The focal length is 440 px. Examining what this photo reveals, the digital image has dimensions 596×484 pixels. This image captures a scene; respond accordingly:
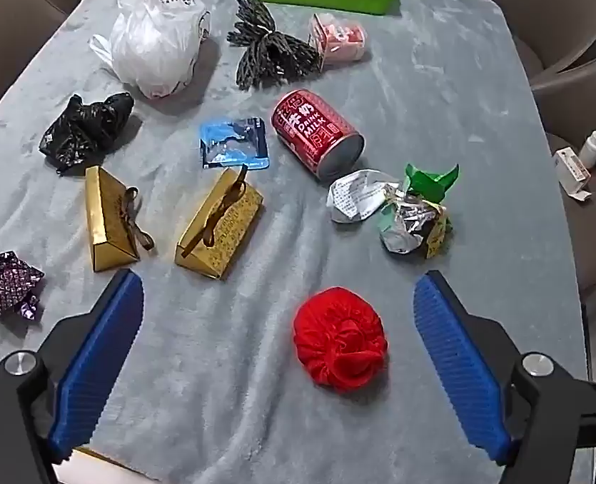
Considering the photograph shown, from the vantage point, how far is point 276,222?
44.3cm

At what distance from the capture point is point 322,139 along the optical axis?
0.427 metres

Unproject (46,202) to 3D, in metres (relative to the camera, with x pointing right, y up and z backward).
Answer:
(-0.288, 0.036, -0.445)

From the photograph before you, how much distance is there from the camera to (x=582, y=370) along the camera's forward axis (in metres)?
0.359

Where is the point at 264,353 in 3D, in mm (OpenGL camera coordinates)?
(-28, -97, -374)

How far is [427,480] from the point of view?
31.9 centimetres

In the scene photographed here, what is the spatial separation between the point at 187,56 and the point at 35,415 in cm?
48.3

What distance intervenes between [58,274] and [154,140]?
0.197 meters

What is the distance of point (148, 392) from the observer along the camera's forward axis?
352 mm

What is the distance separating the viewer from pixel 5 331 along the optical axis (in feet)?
1.203

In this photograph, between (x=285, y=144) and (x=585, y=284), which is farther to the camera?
(x=585, y=284)

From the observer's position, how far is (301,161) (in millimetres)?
482

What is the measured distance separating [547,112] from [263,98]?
2.404 ft

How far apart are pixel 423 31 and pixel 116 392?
25.31 inches

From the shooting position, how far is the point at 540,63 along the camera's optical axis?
100.4cm

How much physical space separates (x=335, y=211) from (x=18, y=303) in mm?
320

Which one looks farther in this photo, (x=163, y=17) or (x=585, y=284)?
(x=585, y=284)

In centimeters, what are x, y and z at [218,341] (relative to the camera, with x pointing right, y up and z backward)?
(-6.8, -8.9, -37.9)

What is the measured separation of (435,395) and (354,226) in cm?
18.6

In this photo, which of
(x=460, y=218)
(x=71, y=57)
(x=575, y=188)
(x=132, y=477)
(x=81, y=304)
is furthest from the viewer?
(x=575, y=188)

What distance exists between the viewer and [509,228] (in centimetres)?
44.2

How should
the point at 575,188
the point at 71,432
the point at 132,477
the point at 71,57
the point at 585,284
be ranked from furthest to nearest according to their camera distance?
the point at 575,188
the point at 585,284
the point at 71,57
the point at 132,477
the point at 71,432

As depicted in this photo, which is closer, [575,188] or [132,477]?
[132,477]
